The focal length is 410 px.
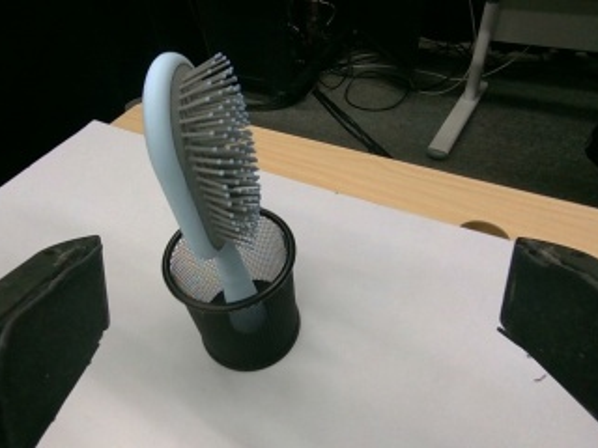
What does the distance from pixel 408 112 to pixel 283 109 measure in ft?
1.687

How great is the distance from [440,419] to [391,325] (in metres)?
0.074

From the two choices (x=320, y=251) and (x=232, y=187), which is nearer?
(x=232, y=187)

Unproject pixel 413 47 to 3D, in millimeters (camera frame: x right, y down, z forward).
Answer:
(448, -695, 1629)

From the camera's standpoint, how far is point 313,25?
5.870ft

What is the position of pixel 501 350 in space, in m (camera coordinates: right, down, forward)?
(0.149, 0.093, 0.312)

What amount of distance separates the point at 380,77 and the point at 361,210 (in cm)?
158.9

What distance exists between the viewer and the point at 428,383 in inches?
11.75

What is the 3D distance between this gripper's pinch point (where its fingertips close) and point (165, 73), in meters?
0.112

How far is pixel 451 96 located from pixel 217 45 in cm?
96.9

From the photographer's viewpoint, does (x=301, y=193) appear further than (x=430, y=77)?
No

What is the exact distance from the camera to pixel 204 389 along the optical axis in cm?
30.6

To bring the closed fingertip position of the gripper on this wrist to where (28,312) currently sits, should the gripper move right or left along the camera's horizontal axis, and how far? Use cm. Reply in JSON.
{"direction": "left", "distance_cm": 4.0}

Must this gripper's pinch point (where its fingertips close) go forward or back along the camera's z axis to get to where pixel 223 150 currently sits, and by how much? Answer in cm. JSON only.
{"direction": "forward", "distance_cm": 8.0}

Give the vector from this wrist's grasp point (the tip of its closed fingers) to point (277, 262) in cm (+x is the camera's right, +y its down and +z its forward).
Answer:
(-1.7, 2.3, 20.2)

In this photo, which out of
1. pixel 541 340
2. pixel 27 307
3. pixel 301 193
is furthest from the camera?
pixel 301 193

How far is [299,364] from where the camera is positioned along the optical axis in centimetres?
31.5

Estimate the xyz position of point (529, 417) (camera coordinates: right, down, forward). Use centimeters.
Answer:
(15.2, 12.8, 28.0)

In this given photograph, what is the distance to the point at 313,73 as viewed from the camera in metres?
1.757

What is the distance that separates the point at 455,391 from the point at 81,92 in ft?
4.747

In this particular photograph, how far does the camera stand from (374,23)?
179.0 cm

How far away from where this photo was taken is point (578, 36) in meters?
1.345

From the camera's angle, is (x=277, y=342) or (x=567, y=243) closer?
(x=277, y=342)

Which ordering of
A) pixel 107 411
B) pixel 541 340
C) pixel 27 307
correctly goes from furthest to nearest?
pixel 107 411, pixel 541 340, pixel 27 307

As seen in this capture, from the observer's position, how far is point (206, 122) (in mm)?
185

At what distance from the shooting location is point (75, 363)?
7.1 cm

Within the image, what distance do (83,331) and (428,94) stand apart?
1837 millimetres
